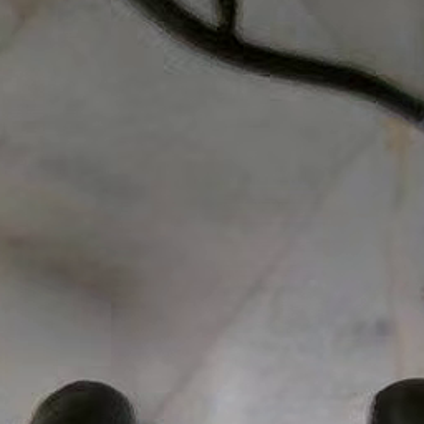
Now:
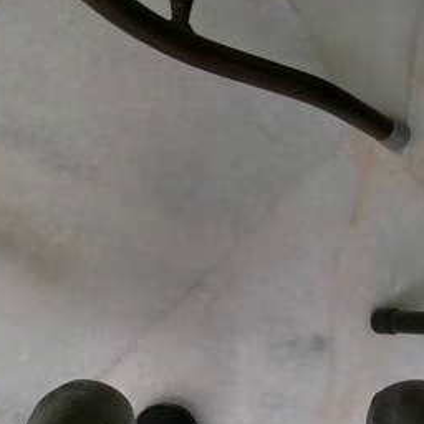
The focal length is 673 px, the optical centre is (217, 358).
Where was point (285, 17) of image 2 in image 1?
[305, 18]
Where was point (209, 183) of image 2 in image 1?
[254, 186]
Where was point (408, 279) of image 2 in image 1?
out of view
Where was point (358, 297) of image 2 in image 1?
[413, 278]
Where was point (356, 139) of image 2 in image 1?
[390, 126]
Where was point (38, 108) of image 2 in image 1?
[76, 136]
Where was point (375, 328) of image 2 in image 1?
out of view
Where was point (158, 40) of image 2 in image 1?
[216, 48]
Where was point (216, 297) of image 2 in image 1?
[275, 297]
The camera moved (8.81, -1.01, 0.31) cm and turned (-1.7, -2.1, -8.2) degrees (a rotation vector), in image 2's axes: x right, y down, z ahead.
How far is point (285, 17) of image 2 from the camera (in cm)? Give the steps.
Same point in image 1: (305, 18)
Lens distortion: small
With the camera's turn undone = (305, 18) rotated by (1.7, 2.1, 8.2) degrees = (382, 8)
Disparity in x = 382 − 285 = 97 px
Pixels from centre = 382 − 217 = 165 px
Depth = (focal length × move right − pixels from centre × move ahead) / disparity = (673 × 8.81 − 165 × 0.31) / 97 = (5929.13 − 51.15) / 97 = 5877.98 / 97 = 60.6 cm
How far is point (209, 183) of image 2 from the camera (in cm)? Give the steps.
Same point in image 1: (254, 186)
Lens distortion: small
With the camera's turn undone = (254, 186) rotated by (1.7, 2.1, 8.2) degrees = (305, 173)
Disparity in x = 305 − 209 = 96 px
Pixels from centre = 305 − 217 = 88 px
Depth = (focal length × move right − pixels from centre × move ahead) / disparity = (673 × 8.81 − 88 × 0.31) / 96 = (5929.13 − 27.28) / 96 = 5901.85 / 96 = 61.5 cm
